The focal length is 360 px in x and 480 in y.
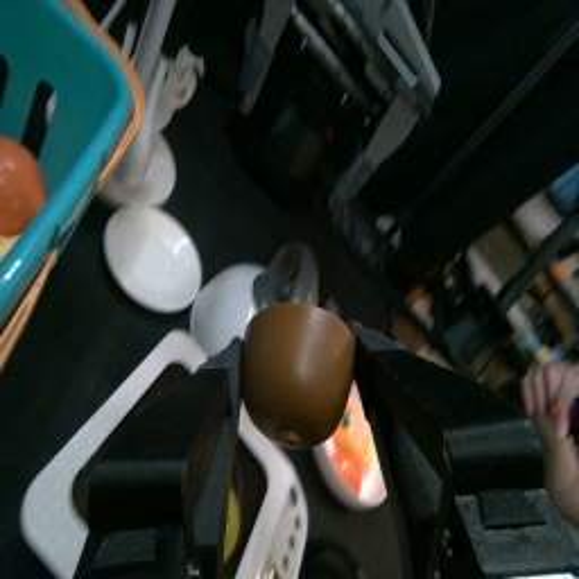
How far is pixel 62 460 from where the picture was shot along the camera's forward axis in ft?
0.680

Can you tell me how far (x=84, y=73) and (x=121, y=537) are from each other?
0.925 feet

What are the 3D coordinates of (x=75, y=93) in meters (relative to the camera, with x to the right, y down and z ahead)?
(-0.165, -0.115, 0.270)

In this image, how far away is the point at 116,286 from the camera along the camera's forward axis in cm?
32.6

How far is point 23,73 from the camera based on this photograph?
10.47 inches

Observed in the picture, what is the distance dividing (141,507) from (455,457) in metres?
0.063

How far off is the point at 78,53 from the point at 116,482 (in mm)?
280

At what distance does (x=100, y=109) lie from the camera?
26.9 cm

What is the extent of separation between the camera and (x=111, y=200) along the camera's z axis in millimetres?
358

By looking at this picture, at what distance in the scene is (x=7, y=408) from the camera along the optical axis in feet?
0.753

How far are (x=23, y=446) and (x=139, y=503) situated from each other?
21.7cm

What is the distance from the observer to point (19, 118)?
0.906 feet

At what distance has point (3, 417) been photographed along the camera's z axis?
226 mm

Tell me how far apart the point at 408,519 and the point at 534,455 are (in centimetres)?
4.1

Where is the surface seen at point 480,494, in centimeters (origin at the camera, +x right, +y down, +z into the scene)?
(3.9, 3.1, 7.1)

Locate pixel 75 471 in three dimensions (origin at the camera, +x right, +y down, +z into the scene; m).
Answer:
(-0.128, 0.081, 0.210)

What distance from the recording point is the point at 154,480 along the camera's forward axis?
0.070 meters
